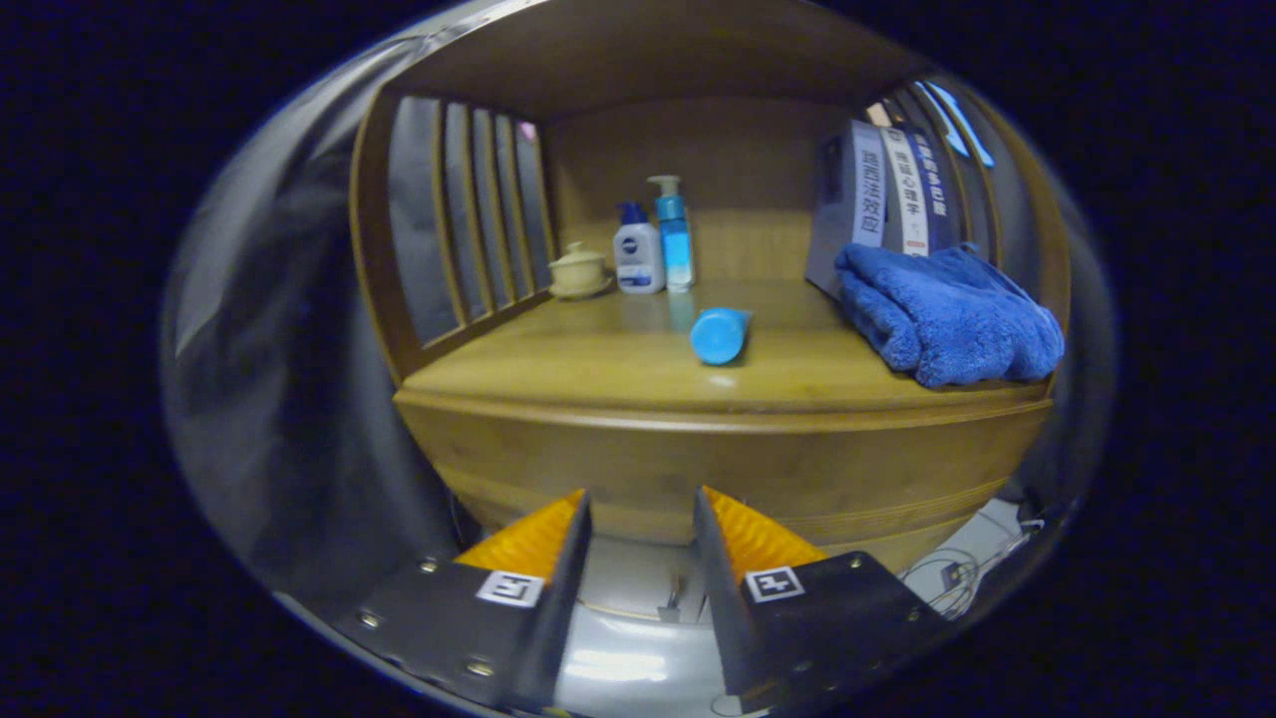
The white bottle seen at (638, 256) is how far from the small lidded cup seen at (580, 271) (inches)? 3.1in
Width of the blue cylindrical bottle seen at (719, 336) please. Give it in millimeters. 33mm
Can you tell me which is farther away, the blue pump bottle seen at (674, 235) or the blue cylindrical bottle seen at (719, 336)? The blue pump bottle
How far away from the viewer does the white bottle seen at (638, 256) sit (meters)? 0.382m
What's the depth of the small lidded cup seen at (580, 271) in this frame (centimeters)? 39.6cm
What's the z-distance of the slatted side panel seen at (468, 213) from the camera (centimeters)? 28.7cm
